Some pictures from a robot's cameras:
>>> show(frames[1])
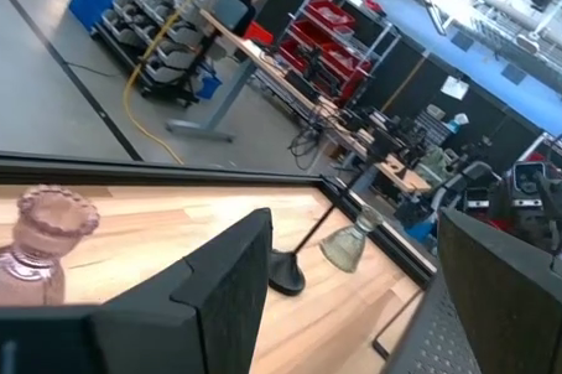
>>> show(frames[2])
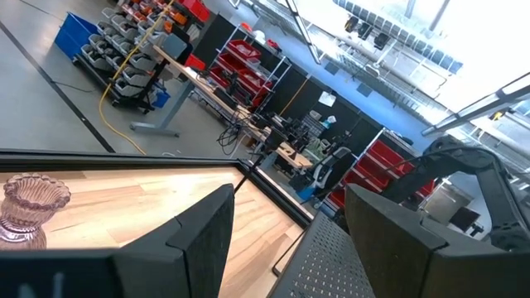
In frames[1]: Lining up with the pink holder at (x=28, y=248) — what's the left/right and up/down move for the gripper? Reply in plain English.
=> The move is 15.7 cm left and 5.4 cm down.
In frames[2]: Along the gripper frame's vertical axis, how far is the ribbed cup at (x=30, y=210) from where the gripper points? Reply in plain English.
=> That's 4.6 cm down, gripper frame.
